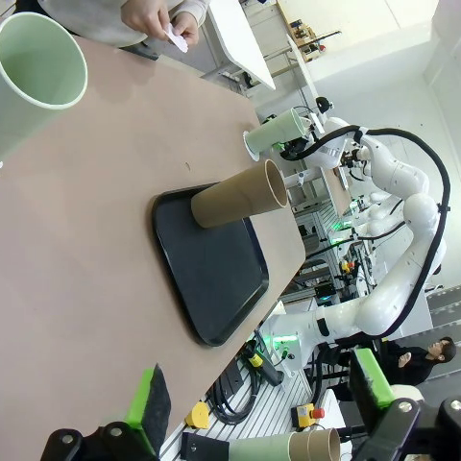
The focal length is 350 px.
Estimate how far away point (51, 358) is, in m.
0.286
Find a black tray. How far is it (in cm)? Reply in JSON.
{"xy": [217, 266], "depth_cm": 64.1}
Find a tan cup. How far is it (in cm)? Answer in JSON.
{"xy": [255, 191], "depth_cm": 54.9}
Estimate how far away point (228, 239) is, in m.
0.714
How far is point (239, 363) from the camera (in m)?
0.860
